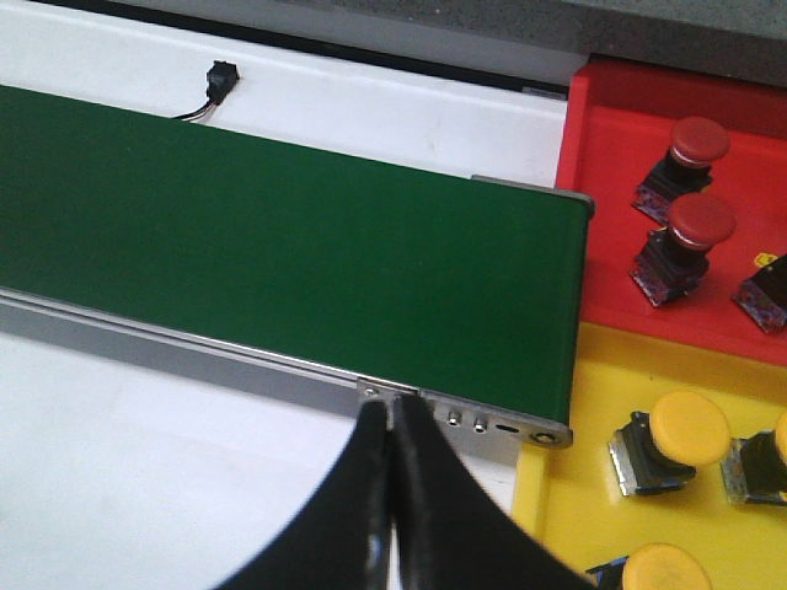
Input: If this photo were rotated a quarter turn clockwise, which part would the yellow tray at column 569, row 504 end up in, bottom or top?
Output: bottom
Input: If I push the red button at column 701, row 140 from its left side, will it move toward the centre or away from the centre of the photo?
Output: away from the centre
